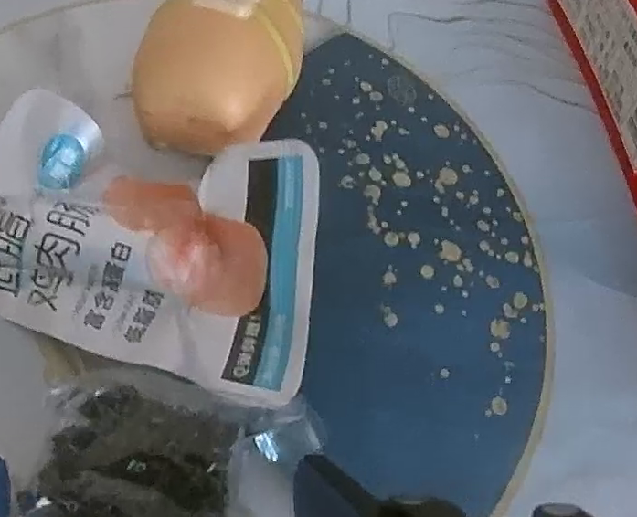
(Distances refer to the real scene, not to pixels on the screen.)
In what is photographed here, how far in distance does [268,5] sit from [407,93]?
0.067 meters

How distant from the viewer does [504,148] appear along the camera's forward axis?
23.1 centimetres

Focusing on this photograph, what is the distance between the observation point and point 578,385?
0.189m

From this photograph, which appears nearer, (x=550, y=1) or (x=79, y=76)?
(x=79, y=76)

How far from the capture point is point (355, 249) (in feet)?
0.659

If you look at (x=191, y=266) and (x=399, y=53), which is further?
(x=399, y=53)

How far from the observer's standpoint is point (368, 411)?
0.578ft

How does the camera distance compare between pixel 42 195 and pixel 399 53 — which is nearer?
pixel 42 195

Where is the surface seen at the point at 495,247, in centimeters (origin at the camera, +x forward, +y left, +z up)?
(20.9, -5.6, 0.4)

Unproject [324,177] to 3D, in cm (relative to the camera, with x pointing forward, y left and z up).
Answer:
(21.3, -0.2, 2.5)

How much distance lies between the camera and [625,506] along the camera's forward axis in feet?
0.565

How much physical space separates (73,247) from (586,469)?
15.8 cm

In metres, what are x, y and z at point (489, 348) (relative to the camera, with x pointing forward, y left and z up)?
(0.191, -0.050, -0.025)

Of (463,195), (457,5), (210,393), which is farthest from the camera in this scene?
(457,5)

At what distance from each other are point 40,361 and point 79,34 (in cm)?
13.2

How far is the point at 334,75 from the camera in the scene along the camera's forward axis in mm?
237

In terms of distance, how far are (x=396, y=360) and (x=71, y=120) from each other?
0.119 m

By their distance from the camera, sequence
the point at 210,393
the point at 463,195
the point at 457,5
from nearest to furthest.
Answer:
the point at 210,393
the point at 463,195
the point at 457,5

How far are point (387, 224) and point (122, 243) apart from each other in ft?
0.261

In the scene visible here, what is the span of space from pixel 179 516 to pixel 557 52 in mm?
237

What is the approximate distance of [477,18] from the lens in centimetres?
26.6

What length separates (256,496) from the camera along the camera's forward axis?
15.9 cm

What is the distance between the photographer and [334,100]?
9.06 inches
